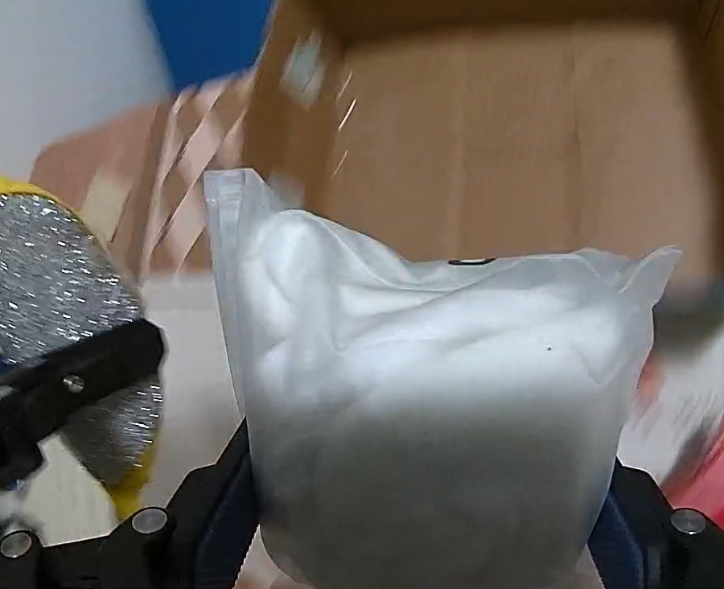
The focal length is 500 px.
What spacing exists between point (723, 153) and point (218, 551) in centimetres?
38.9

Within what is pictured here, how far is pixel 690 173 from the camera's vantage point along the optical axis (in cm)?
30.3

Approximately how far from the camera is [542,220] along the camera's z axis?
34.7 cm

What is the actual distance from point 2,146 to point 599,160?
2.518 feet

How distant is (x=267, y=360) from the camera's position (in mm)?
99

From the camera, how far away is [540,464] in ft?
0.272

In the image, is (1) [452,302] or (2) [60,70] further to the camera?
(2) [60,70]

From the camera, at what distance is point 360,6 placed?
383mm

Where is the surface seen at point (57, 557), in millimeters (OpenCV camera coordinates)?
(-58, 48, 69)

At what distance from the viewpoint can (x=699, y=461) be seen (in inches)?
10.75

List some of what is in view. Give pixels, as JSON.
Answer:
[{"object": "clear plastic bag", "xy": [429, 413]}]

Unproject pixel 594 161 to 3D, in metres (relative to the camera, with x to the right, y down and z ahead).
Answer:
(0.174, -0.101, 0.336)

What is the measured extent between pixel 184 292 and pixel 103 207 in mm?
215

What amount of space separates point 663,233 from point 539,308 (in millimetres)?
289

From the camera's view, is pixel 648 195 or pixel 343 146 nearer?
pixel 648 195

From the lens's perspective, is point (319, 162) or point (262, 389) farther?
point (319, 162)

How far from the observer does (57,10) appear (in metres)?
0.604

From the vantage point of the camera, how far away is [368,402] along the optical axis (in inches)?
3.58
